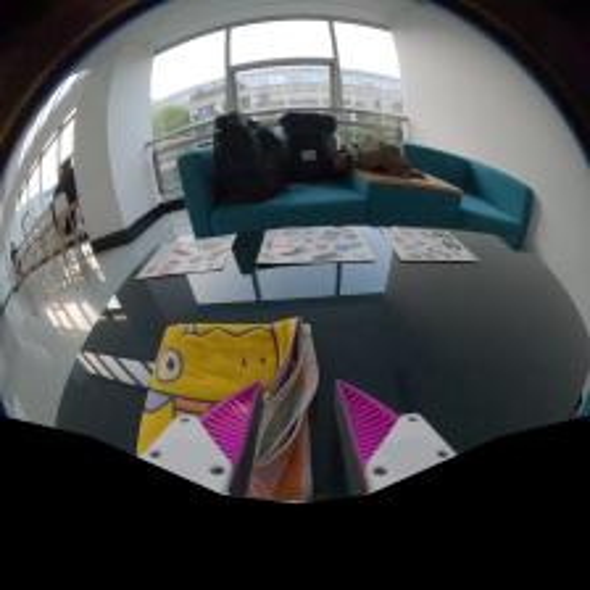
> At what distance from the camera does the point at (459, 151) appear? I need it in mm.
approximately 1153 mm
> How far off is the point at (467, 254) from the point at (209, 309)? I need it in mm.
approximately 515 mm
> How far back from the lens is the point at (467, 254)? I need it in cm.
approximately 39.2 cm
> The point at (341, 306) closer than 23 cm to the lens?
no
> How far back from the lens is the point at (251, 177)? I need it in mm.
approximately 710 mm
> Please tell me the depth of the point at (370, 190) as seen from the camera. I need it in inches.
approximately 27.6 in
